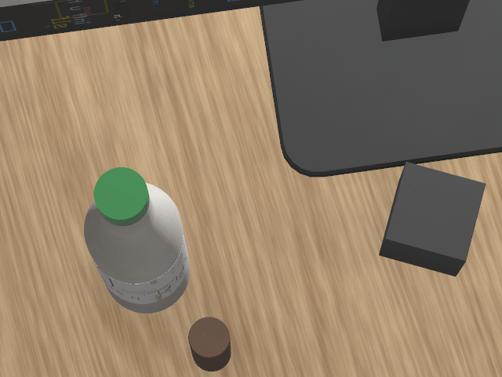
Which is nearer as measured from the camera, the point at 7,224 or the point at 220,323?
the point at 220,323

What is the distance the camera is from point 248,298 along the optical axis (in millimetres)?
1114

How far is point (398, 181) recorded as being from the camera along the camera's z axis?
3.706ft

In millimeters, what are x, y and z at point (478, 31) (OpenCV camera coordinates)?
(163, -112, 1149)

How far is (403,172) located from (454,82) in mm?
99

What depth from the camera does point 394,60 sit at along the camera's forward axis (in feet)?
3.75

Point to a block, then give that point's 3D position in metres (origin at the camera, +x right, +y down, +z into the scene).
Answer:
[432,219], at (0.121, 0.021, 1.070)

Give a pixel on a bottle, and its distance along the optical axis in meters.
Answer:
(136, 242), 0.945 meters

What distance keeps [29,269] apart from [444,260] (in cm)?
28.7

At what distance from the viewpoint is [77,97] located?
3.766 feet

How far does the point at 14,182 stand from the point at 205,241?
5.55 inches

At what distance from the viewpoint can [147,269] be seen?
3.193 ft

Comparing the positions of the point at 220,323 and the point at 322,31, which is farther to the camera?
the point at 322,31

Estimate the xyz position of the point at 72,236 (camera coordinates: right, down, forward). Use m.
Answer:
(-0.125, 0.033, 1.124)

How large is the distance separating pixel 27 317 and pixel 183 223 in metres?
0.13

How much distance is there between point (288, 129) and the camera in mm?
1132

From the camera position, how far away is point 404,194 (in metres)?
1.07

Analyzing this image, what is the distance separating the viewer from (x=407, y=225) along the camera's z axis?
106.9 centimetres
